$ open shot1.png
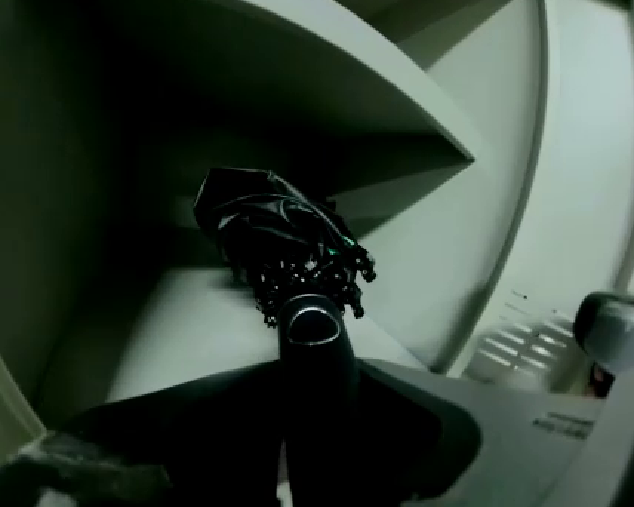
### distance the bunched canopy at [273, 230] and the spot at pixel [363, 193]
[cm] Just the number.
18.4

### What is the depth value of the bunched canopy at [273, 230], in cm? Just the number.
11.1

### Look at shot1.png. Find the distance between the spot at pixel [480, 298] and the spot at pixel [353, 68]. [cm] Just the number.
18.0

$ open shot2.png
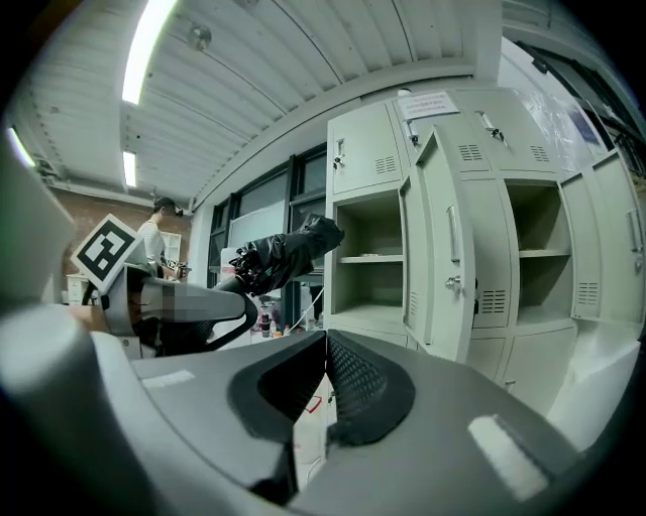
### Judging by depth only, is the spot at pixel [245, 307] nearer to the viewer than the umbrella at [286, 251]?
yes

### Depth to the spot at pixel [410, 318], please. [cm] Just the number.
37.0

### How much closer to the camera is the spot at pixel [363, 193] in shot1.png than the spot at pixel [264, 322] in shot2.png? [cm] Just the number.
118.0

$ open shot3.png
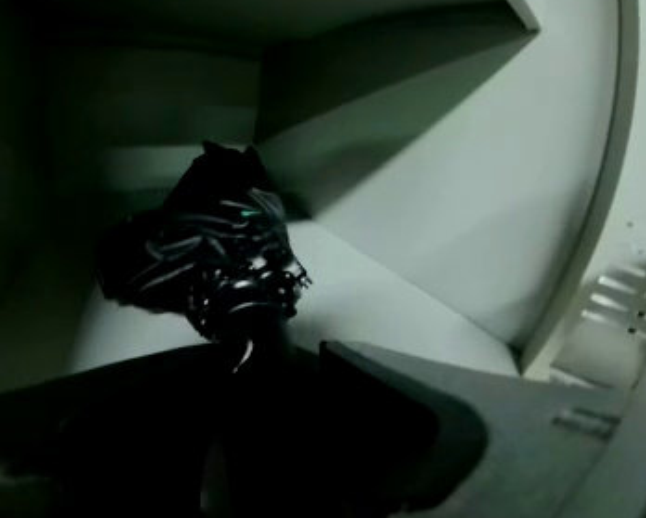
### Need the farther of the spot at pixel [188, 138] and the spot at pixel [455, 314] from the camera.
spot at pixel [188, 138]

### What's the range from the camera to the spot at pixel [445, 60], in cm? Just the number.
15.9

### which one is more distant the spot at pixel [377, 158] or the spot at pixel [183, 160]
spot at pixel [183, 160]

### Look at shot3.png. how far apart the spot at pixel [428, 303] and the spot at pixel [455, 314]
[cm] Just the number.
2.2

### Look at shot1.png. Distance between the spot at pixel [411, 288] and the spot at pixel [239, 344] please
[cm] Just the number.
16.5

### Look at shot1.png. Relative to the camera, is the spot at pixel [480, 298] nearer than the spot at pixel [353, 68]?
no

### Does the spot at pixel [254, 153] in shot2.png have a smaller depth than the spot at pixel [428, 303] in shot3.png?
no

